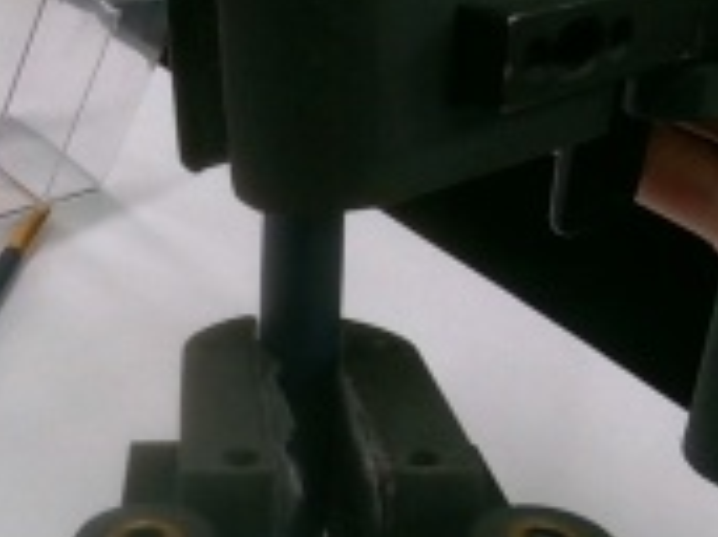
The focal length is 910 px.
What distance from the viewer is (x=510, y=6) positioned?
0.267 ft

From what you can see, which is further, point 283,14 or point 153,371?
point 153,371

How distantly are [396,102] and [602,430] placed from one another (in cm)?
37.3

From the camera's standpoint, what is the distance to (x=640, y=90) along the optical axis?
96 millimetres

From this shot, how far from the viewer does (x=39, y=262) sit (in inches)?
12.01

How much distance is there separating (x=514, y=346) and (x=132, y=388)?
229 mm

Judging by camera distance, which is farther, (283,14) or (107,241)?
(107,241)

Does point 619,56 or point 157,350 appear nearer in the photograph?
point 619,56

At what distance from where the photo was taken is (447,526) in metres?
0.077

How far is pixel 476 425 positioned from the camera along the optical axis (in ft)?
1.216

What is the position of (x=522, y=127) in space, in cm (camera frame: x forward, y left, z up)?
(8.9, -1.5, 1.3)

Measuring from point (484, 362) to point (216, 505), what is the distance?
1.167 feet

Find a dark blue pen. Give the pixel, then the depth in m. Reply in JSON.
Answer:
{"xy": [304, 278], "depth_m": 0.089}

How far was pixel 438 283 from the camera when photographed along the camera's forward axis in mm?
468

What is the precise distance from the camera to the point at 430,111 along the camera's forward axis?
8.2 centimetres

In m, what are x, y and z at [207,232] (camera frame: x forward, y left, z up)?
(0.387, 0.065, 0.015)

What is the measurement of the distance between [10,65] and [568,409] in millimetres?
284

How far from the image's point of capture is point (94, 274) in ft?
1.037
